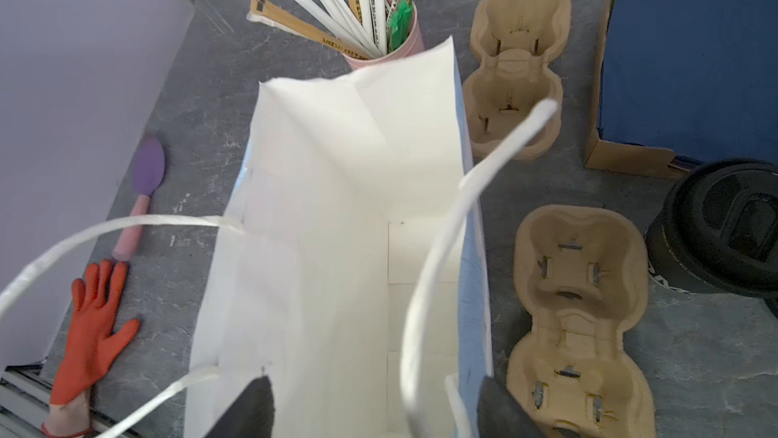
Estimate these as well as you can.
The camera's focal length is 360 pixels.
In the pointing direction, the distance still to close between the jaws and the takeout coffee located at (745, 229) is 13.4 cm.
The left/right displacement of the takeout coffee located at (745, 229) relative to the tool tip is 24.5 cm right.
